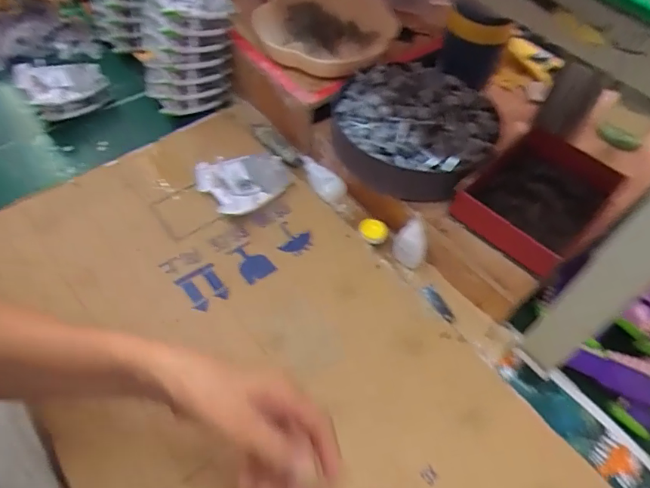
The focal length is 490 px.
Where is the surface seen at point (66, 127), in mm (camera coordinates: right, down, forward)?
(-367, -166, 703)

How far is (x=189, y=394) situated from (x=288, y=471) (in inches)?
3.63

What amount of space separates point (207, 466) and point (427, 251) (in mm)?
334

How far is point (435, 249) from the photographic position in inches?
23.33

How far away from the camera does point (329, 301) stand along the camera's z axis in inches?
21.88

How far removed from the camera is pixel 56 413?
1.538 feet

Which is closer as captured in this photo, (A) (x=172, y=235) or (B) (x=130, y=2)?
(A) (x=172, y=235)

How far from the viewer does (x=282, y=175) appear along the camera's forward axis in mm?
663

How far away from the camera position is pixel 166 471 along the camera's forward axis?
0.452 meters

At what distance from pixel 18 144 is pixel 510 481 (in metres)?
0.757

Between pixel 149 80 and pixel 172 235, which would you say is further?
pixel 149 80

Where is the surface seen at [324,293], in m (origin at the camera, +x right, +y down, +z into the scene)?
(-0.001, 0.057, 0.565)

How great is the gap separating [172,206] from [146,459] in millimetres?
306

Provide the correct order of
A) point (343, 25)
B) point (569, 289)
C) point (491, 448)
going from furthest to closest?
point (343, 25), point (491, 448), point (569, 289)

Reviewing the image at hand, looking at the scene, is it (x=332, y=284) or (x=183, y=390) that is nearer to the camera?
(x=183, y=390)

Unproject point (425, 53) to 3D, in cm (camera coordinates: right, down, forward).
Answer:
(14.9, -28.2, 73.2)

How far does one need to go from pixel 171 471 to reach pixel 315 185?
0.378 metres

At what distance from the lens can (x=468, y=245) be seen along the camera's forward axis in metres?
0.577

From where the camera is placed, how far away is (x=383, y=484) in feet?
1.509

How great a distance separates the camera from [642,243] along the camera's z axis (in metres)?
0.360

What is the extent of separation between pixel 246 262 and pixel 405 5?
0.548 meters

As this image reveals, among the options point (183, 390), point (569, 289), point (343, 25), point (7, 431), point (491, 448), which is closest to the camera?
point (183, 390)

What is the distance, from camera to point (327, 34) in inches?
28.54
